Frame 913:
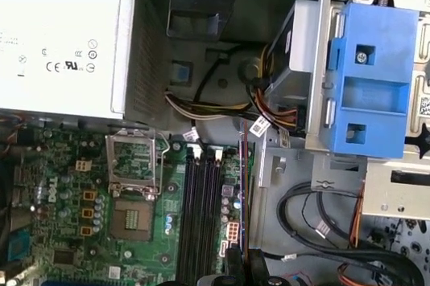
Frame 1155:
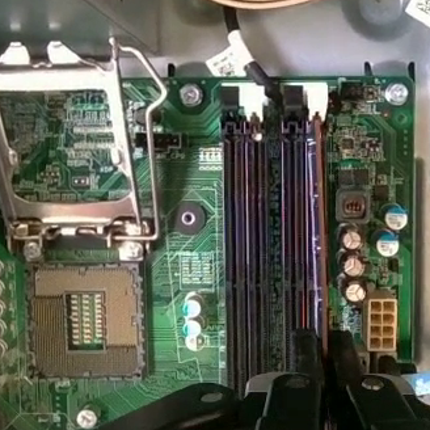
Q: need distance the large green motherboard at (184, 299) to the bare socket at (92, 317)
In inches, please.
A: 1.3 inches
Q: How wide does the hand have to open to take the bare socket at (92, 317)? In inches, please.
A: 1.6 inches
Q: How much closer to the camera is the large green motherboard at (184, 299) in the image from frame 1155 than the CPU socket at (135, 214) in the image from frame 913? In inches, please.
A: 5.6 inches
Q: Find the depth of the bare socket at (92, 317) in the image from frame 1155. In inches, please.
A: 7.3 inches
